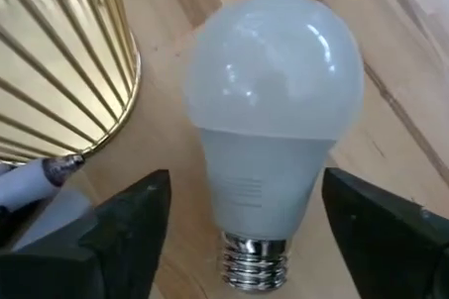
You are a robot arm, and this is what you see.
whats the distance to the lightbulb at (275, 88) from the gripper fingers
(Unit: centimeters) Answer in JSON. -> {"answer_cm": 3.7}
